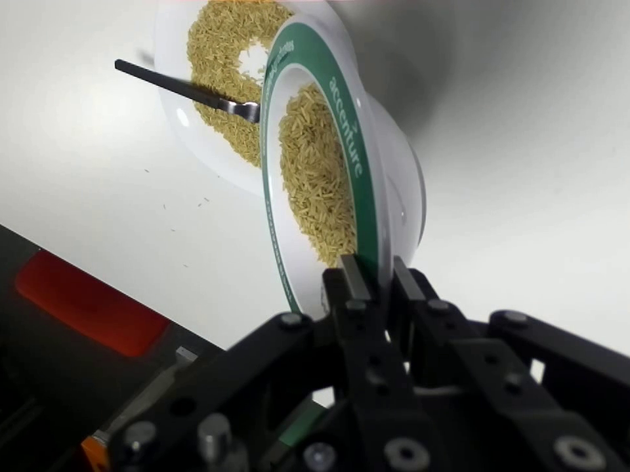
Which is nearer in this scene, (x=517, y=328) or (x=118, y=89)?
(x=517, y=328)

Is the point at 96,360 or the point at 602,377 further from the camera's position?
the point at 96,360

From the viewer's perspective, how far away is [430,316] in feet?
0.404

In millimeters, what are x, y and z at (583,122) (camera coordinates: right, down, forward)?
(184, -79, 324)

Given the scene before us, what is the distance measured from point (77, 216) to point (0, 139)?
0.632ft

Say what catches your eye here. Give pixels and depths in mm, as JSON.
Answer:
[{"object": "dark-handled utensil", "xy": [167, 82], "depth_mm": 437}]

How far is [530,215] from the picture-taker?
377mm

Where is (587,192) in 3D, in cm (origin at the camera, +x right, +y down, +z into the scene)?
(20.1, -3.2, 34.8)

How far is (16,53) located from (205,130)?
1.165 feet

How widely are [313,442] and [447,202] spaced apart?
35.2cm

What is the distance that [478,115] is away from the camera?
1.160 feet

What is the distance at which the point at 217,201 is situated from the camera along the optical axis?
559 millimetres

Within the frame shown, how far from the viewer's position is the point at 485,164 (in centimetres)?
37.2

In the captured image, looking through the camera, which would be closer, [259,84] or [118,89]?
[259,84]

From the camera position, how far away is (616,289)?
377 millimetres

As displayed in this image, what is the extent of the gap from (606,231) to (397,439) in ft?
1.151

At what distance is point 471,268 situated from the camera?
431 millimetres

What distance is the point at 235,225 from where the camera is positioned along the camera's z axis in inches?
22.30
